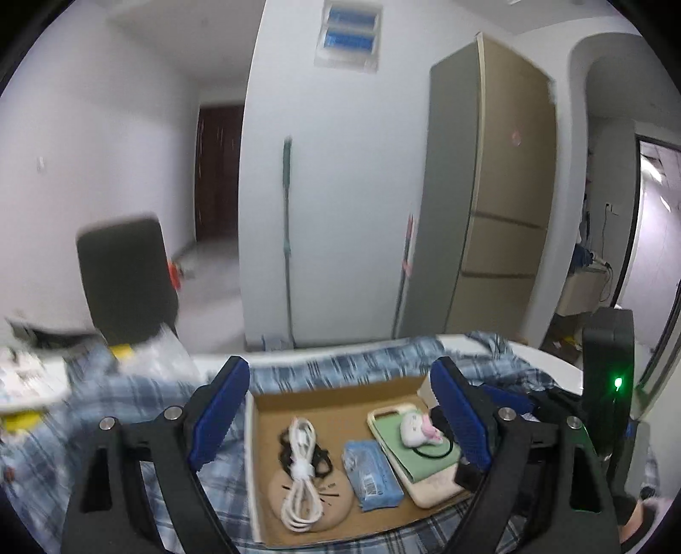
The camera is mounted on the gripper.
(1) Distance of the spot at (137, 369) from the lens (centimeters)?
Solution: ~24.6 cm
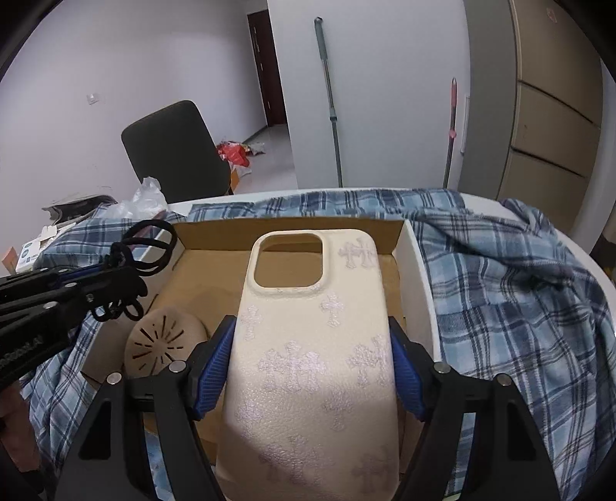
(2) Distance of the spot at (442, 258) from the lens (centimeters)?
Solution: ~19.3 cm
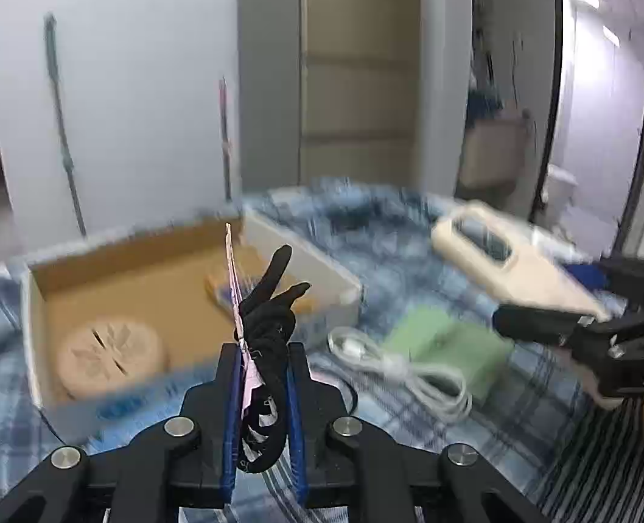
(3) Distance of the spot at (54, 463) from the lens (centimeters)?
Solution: ~5.3 cm
